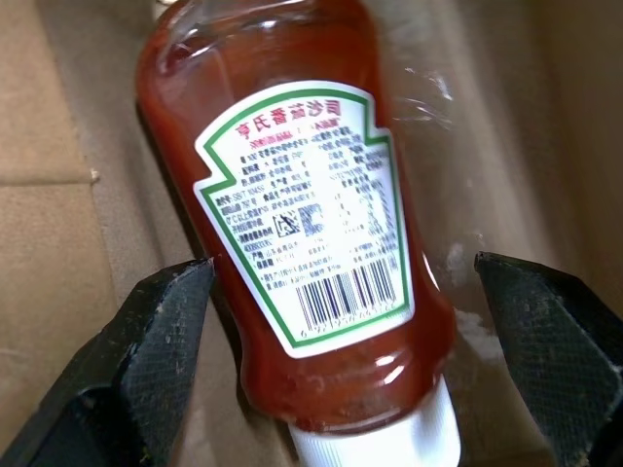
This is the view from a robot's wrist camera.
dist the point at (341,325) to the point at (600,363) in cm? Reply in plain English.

Roughly 5.0 cm in a straight line.

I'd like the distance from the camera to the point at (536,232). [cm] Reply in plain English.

Its depth is about 14.9 cm.

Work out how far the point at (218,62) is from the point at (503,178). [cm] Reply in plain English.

I get 11.4 cm.

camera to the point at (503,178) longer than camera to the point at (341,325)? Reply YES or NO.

YES.

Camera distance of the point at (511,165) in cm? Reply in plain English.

Its depth is about 14.8 cm.

